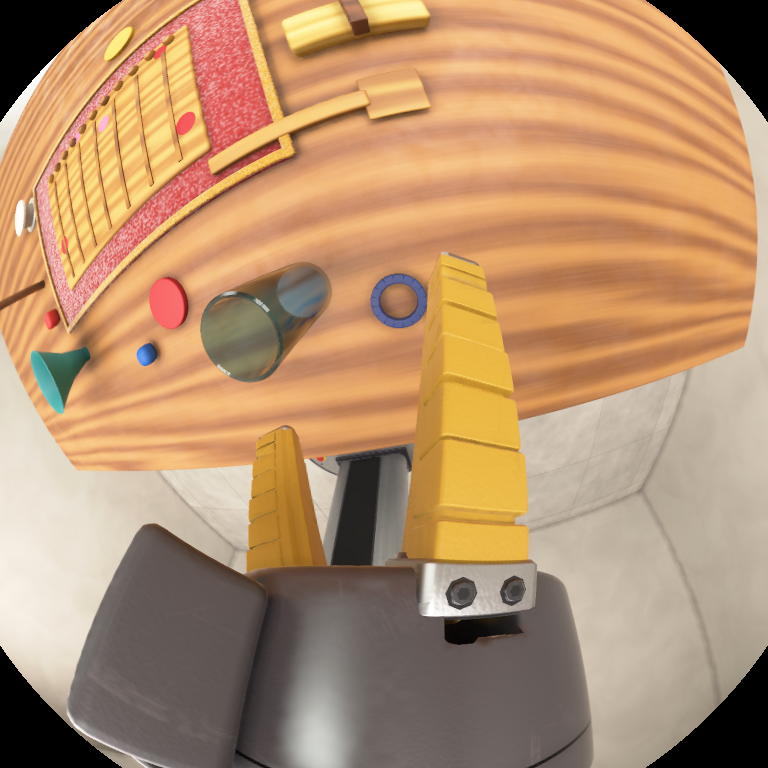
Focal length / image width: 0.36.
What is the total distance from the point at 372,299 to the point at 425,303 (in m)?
0.045

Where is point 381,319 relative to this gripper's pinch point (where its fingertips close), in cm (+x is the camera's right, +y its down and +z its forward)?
(-1.1, -7.0, 9.7)

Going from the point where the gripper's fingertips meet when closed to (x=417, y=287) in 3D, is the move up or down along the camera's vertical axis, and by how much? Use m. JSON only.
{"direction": "up", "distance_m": 0.094}

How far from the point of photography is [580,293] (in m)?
0.216

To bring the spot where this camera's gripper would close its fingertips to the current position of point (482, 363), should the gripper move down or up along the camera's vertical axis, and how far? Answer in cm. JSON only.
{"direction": "up", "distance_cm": 1.9}

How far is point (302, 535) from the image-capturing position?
83 mm

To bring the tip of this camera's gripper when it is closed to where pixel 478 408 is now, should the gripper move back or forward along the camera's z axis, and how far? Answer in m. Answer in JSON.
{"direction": "back", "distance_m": 0.090}

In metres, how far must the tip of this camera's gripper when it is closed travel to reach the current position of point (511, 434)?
0.093

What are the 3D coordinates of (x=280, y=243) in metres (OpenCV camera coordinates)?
(-0.090, -0.123, 0.212)

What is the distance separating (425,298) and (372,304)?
0.045 metres

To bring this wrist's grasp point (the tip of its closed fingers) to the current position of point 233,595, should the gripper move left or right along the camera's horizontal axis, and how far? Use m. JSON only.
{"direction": "left", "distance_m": 0.029}

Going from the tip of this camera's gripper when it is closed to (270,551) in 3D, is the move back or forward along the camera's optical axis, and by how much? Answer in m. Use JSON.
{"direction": "back", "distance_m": 0.064}

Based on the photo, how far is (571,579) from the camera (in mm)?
1338

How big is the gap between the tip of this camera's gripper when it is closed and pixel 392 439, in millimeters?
185

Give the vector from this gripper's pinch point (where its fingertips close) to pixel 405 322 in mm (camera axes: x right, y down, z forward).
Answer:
(10, -68, 98)

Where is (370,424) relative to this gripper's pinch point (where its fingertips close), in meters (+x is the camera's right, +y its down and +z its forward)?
(-0.024, 0.031, 0.168)

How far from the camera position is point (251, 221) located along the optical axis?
0.201 m

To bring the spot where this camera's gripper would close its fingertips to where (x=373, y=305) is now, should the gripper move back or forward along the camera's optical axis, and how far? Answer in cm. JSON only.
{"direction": "forward", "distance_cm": 9.1}

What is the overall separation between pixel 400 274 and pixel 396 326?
4.6 centimetres

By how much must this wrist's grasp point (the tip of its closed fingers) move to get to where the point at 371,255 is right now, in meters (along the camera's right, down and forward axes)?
(-0.019, -0.121, 0.076)
